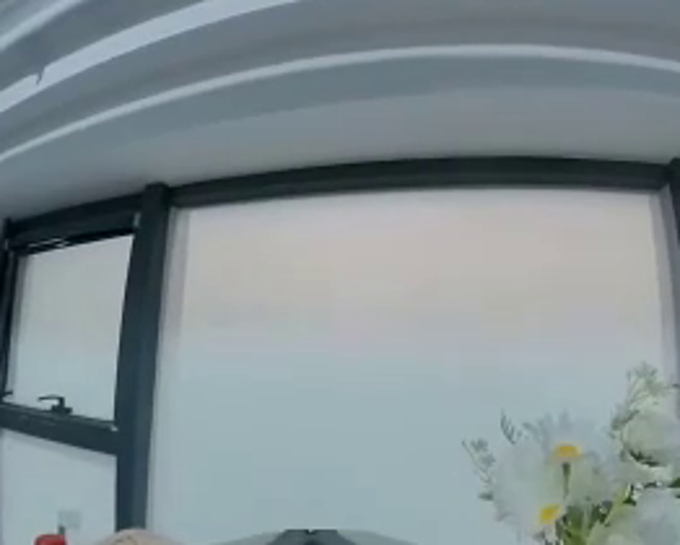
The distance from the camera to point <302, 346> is 43.2 inches.
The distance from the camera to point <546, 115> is 35.4 inches.
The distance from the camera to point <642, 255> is 39.3 inches.
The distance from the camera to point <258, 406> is 42.1 inches.
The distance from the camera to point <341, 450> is 39.1 inches.
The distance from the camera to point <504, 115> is 36.2 inches.
